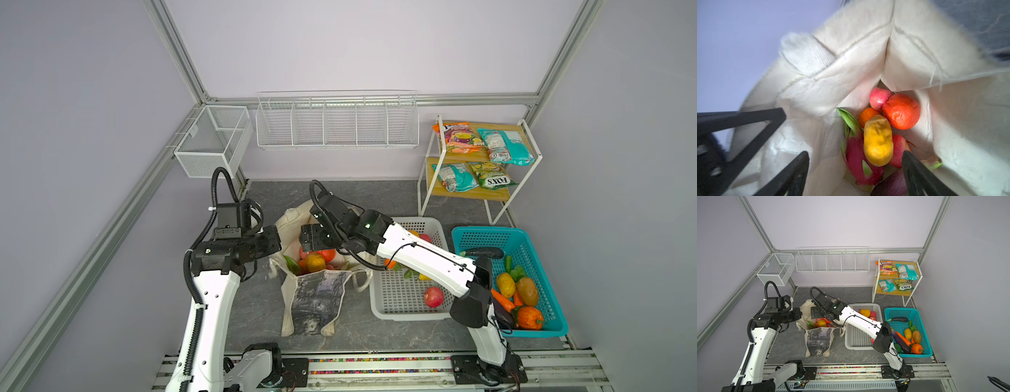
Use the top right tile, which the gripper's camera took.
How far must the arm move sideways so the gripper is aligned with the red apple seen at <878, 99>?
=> Probably 2.2 in right.
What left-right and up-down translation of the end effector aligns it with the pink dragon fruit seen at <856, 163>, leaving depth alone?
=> Move 0.2 in right and 5.6 in down.
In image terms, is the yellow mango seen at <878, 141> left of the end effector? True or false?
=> False.
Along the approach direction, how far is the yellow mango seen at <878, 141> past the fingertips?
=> It's 2.9 in.
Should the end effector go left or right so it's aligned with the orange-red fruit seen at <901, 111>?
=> right
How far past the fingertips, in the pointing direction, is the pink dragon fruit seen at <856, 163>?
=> 3.4 in from the fingertips.
